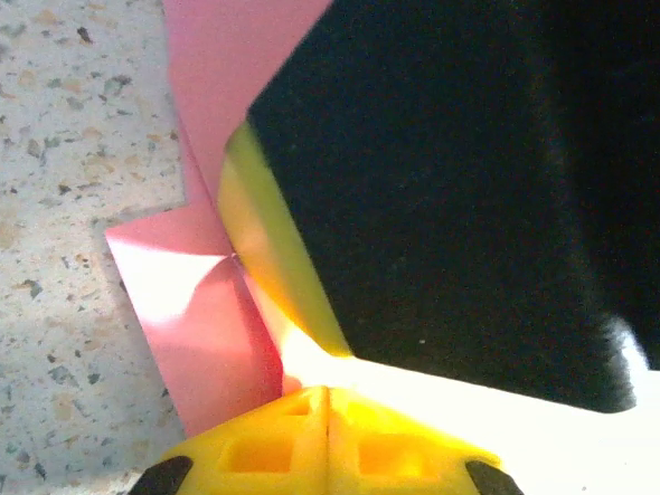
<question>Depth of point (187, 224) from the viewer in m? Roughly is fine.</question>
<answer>Approximately 0.09 meters</answer>
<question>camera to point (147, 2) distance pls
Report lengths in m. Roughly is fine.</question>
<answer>Approximately 0.09 meters</answer>
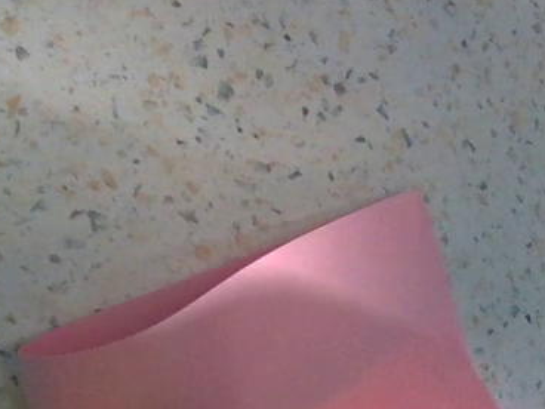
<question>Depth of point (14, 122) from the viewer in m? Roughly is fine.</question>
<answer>Approximately 0.09 meters</answer>
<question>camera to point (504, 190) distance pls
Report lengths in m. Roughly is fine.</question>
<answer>Approximately 0.16 meters</answer>
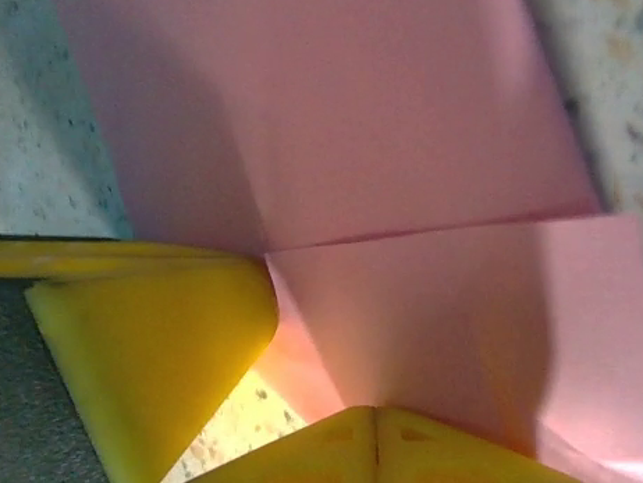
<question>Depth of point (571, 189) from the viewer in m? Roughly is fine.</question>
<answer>Approximately 0.07 meters</answer>
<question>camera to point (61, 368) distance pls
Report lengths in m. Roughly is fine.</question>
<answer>Approximately 0.07 meters</answer>
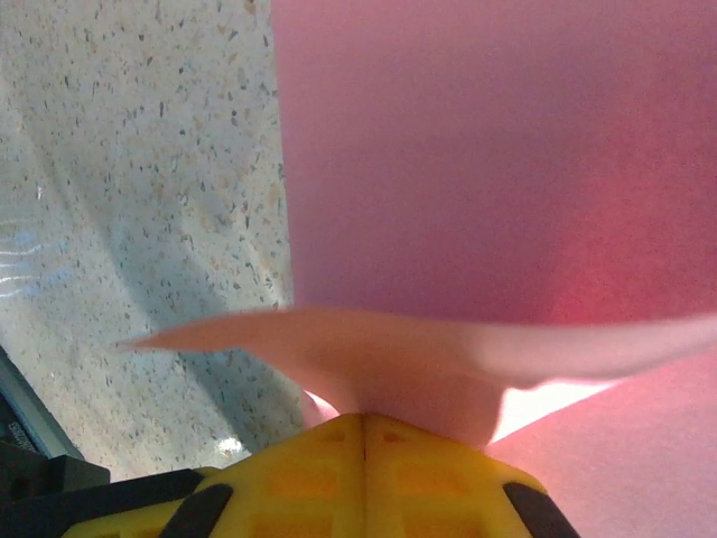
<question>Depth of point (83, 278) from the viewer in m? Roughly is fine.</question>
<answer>Approximately 0.19 meters</answer>
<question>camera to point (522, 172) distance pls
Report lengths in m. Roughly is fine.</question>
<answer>Approximately 0.07 meters</answer>
